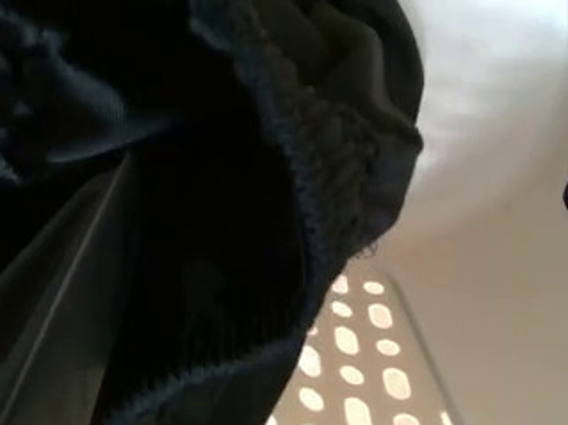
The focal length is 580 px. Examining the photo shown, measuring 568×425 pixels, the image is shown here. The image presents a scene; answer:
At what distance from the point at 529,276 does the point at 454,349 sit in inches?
3.10

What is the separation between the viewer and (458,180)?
0.49 metres

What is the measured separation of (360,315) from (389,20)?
215mm

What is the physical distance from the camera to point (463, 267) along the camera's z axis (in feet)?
1.46

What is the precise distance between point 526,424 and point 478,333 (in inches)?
2.94

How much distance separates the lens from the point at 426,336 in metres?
0.41

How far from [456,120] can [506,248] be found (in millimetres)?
115

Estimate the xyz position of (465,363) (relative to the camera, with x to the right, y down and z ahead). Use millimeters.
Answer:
(121, 101, 378)

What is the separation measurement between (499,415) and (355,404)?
8.7 cm

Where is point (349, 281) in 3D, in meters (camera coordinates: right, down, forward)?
(0.052, 0.053, 0.444)

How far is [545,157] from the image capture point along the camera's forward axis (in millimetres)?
464

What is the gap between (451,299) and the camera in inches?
16.74

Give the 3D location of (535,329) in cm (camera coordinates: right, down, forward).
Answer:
(16.8, 7.8, 37.5)

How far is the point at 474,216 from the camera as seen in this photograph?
1.567 feet

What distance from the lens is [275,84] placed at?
135 mm

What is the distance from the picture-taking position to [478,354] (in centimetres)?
38.0

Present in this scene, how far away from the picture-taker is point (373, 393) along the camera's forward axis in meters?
0.35

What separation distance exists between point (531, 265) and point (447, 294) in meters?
0.06
